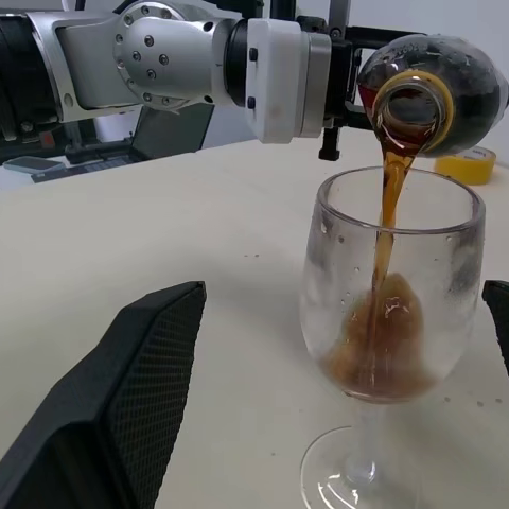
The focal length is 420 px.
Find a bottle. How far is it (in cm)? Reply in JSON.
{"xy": [433, 92], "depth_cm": 14.9}
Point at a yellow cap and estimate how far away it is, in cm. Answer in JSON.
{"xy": [471, 167], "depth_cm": 62.2}
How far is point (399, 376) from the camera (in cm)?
16.4
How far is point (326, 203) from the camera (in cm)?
15.8
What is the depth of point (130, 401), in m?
0.06
